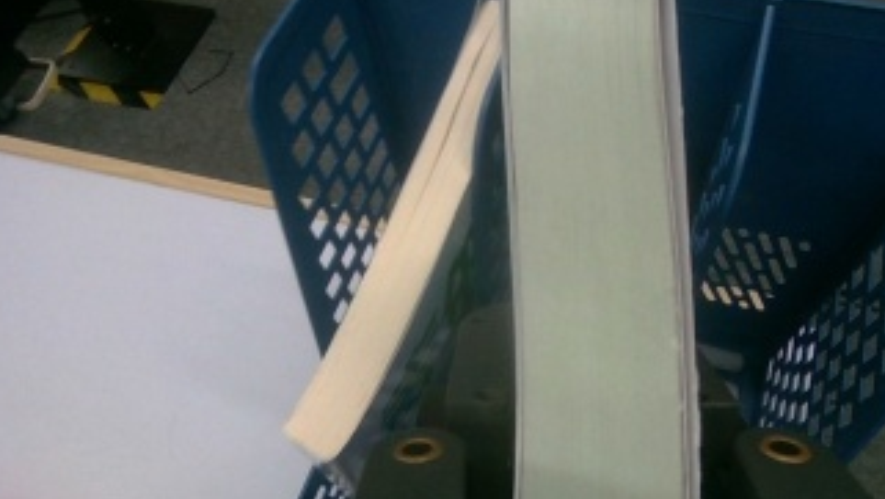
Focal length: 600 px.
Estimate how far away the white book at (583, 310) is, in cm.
7.1
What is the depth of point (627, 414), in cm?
7.1
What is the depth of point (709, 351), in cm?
43.6
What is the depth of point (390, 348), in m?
0.175
